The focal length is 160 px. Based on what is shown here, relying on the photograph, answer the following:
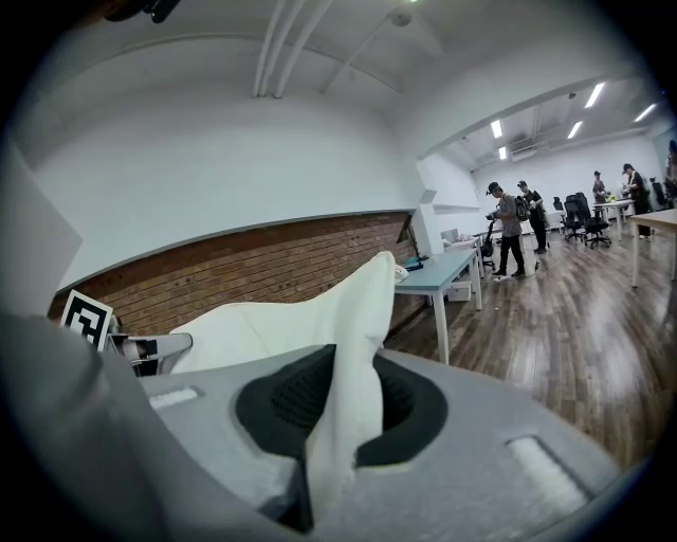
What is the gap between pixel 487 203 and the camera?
4185 mm

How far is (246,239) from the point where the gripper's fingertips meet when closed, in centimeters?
118.7

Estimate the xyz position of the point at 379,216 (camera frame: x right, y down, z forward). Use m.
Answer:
(0.422, -0.609, 1.813)

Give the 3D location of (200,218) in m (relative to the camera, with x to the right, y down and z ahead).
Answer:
(-0.875, -0.304, 0.768)

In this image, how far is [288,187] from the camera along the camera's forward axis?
1100 mm

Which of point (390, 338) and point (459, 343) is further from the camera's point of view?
point (390, 338)

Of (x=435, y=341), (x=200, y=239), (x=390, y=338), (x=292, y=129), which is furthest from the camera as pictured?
(x=390, y=338)

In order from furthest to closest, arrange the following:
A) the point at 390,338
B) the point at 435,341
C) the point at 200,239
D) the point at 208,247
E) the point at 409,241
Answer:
the point at 409,241 > the point at 390,338 > the point at 435,341 > the point at 208,247 > the point at 200,239

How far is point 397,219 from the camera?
201.7 centimetres

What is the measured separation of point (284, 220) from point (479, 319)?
2187mm

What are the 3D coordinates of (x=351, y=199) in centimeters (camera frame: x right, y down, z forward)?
(7.8, -63.9, 142.2)

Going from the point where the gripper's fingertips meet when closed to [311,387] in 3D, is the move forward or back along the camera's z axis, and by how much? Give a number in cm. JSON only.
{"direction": "back", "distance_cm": 2.6}

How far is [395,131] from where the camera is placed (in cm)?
192.1

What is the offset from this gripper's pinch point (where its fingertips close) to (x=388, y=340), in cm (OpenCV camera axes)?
(52.6, 77.2, 160.1)

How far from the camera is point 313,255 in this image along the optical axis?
132.1 cm

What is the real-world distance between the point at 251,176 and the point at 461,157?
5.830 meters

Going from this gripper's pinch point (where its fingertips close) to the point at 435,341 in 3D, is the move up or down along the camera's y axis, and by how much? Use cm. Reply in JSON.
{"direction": "down", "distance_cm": 69.2}

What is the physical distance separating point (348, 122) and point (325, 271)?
1.798 meters

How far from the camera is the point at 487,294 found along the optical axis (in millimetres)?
1855

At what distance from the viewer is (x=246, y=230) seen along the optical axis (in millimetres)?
1043

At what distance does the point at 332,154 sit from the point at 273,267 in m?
1.192

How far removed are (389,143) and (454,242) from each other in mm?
1964

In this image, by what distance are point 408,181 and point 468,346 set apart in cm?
214.3

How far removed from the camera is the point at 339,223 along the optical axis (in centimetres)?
148.7

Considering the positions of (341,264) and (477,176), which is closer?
(341,264)

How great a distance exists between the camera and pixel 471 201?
13.350ft

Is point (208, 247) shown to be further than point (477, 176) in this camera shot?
No
